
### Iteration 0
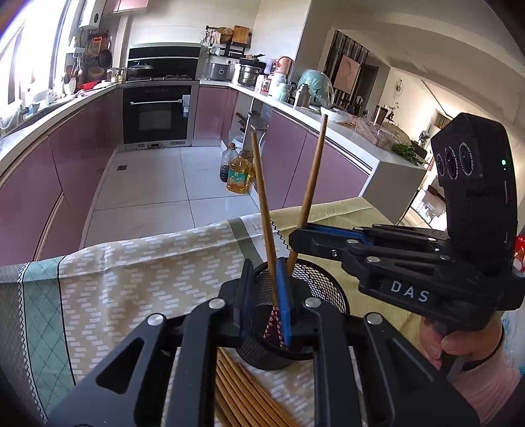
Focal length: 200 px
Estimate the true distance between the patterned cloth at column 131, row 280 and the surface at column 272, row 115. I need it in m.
1.25 metres.
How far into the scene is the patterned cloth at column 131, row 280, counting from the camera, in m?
0.20 metres.
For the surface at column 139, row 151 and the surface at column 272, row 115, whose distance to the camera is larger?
The surface at column 139, row 151.

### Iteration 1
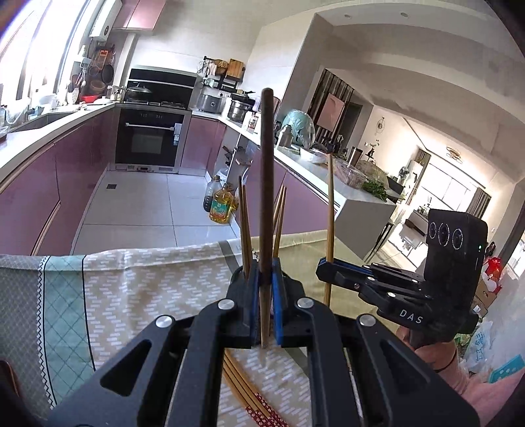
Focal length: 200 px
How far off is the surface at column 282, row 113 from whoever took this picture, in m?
1.74 metres.
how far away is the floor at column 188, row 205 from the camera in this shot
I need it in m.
1.82 metres.
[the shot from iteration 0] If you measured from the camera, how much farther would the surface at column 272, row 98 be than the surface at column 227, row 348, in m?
1.07 metres.
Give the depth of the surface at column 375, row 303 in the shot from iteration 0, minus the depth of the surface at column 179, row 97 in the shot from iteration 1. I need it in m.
-1.81 metres.
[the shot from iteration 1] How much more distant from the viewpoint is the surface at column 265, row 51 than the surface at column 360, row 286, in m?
1.75 metres.
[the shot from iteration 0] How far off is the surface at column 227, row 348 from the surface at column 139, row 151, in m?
2.30 metres.
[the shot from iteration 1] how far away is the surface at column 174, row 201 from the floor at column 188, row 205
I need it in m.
0.15 metres.
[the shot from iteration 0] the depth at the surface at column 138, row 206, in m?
1.28 metres.
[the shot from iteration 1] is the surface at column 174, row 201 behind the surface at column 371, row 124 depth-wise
No.
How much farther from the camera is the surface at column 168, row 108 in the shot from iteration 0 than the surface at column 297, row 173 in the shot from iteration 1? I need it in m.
0.73 metres.
